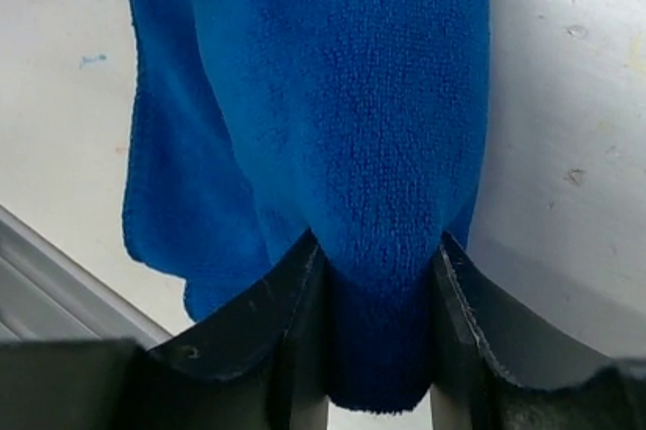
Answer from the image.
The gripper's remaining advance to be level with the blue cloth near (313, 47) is 1.7 cm.
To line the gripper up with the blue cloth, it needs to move 1.3 cm left.
